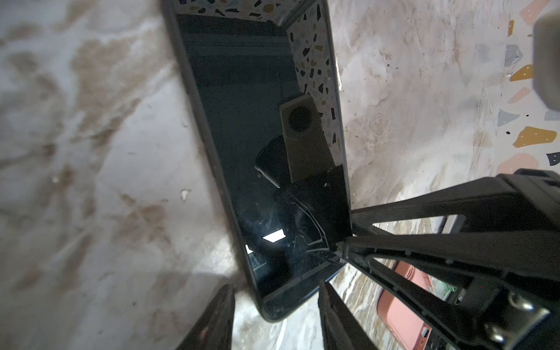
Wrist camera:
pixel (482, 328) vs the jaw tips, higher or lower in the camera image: Lower
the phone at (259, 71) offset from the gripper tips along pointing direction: 4.4 cm
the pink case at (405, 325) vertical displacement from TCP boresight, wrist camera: 13.4 cm down
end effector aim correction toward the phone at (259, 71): 0.6 cm left, then 9.1 cm up
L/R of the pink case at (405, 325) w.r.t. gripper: Right
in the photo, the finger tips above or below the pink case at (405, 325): Above
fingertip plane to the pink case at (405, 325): 6.3 cm
